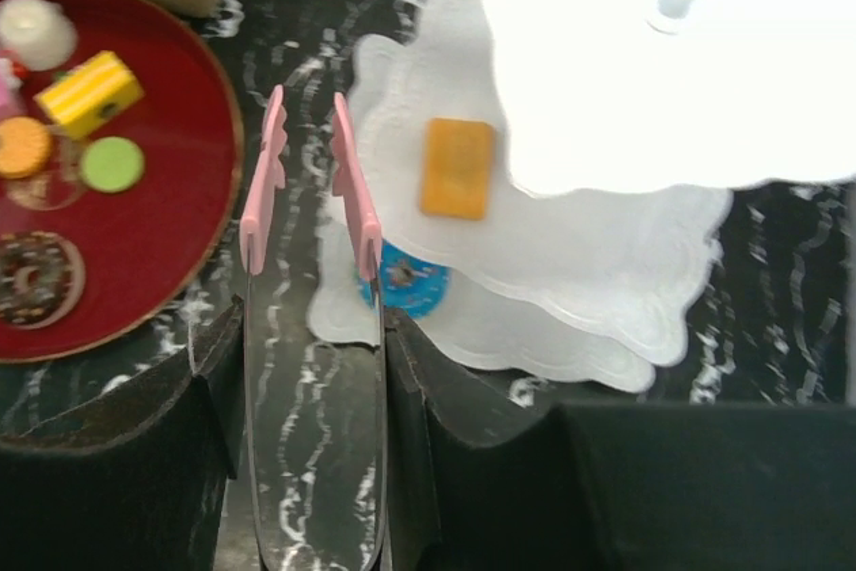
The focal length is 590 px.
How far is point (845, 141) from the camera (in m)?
0.190
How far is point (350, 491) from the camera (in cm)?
40.7
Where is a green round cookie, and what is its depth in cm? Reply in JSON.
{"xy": [109, 164], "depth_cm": 44.6}
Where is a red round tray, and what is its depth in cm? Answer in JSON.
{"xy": [145, 231], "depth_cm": 44.3}
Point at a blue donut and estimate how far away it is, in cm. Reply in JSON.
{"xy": [413, 280], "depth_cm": 41.6}
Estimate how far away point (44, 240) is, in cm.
40.8
